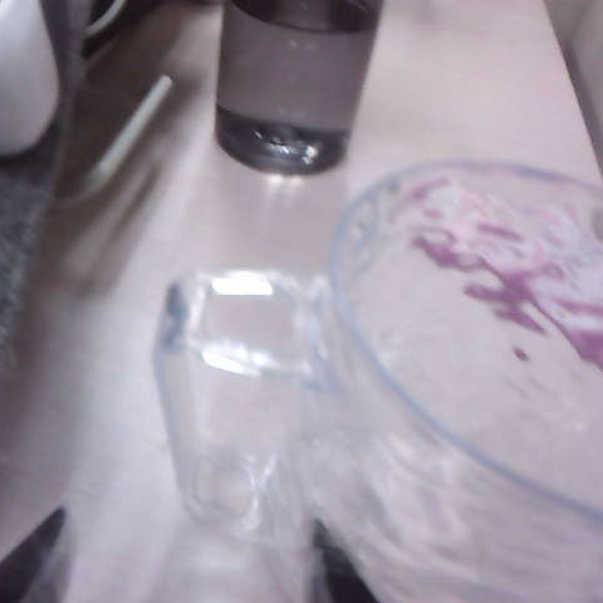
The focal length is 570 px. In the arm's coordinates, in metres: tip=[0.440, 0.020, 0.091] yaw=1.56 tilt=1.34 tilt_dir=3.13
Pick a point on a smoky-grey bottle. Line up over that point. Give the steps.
Smoky-grey bottle: pixel (295, 55)
Spot straight below the gripper: below the image
Error right in the image: about 0.029 m
Error up in the image: about 0.204 m
Image right, in the arm's axes = (cos(yaw), sin(yaw)) = (cos(1.56), sin(1.56)) = (0.011, 1.000)
Image up, in the arm's axes = (-sin(yaw), cos(yaw)) = (-1.000, 0.011)
Move = error right * image right + error up * image up = 0.029 * (0.011, 1.000) + 0.204 * (-1.000, 0.011) = (-0.204, 0.031) m
Target = tip + move = (0.440, 0.020) + (-0.204, 0.031) = (0.236, 0.051) m
Length of the move = sqrt((-0.204)^2 + 0.031^2) = 0.206 m
Lined up already (within 0.02 m)? 0.206 >= 0.02, so no
